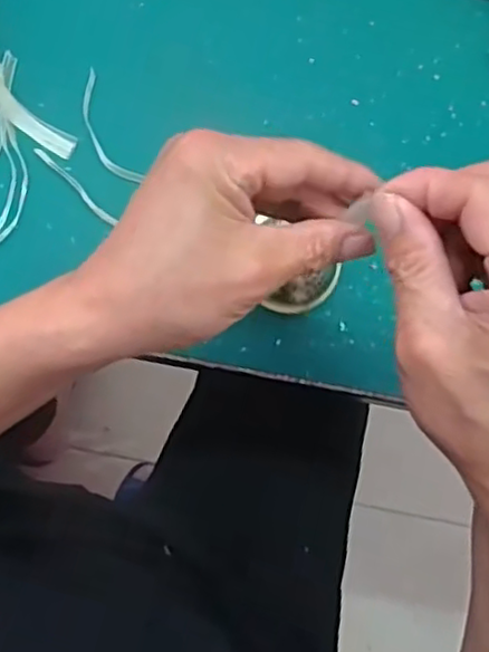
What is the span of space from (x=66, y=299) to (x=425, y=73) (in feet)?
1.185

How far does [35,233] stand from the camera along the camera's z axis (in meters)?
0.465

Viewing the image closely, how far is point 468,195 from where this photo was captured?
0.279 meters

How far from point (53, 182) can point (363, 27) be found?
26.7 centimetres

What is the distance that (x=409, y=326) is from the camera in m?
0.291

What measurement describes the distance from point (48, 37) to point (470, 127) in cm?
31.6

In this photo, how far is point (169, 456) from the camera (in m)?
0.665

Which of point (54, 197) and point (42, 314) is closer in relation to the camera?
point (42, 314)

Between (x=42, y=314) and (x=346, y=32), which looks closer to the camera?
(x=42, y=314)

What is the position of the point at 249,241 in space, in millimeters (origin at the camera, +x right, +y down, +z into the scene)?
(1, -36, 298)

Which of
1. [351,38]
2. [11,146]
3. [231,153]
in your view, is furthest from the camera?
[351,38]

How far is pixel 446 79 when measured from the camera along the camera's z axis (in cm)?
53.3

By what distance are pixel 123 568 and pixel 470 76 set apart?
431mm

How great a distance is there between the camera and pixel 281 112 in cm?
50.2

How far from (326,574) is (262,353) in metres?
0.242

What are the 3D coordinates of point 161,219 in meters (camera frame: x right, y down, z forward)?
(-0.035, -0.045, 0.291)

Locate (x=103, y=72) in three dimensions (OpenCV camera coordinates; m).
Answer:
(-0.102, -0.183, 0.488)

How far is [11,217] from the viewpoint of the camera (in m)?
0.454

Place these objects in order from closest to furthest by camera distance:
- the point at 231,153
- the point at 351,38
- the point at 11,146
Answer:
the point at 231,153
the point at 11,146
the point at 351,38

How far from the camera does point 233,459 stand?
626mm

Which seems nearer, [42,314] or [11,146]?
[42,314]

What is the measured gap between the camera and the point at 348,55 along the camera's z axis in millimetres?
524

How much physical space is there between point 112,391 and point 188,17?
826 millimetres
